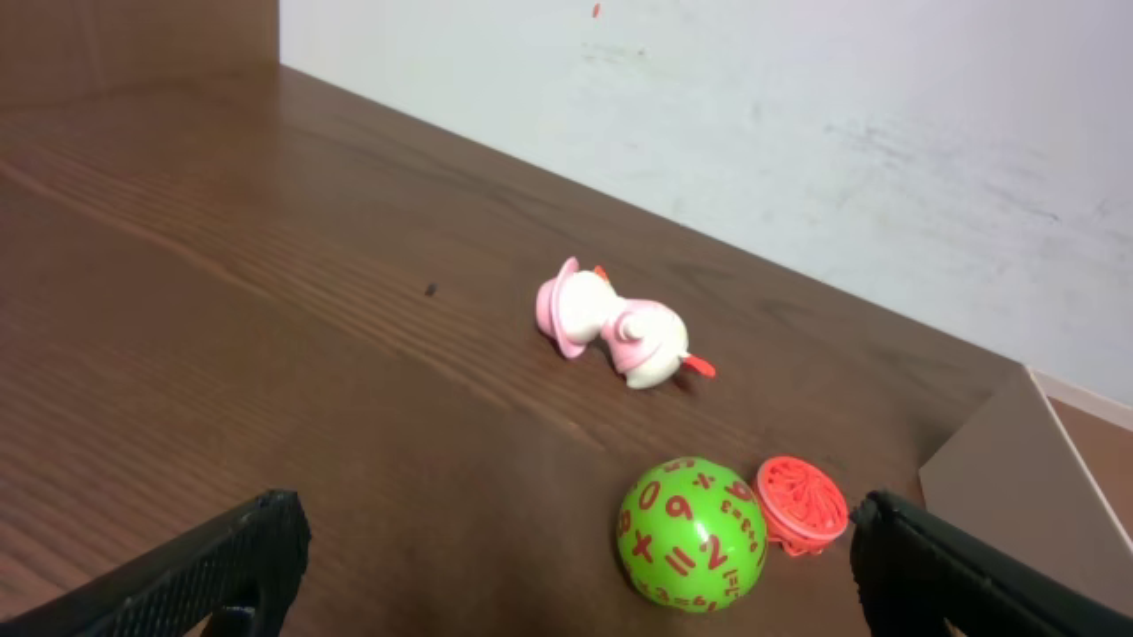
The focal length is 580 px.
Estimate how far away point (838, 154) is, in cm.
53.6
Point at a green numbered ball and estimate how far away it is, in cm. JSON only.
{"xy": [691, 531], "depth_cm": 23.2}
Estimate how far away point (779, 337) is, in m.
0.49
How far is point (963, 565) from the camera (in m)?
0.07
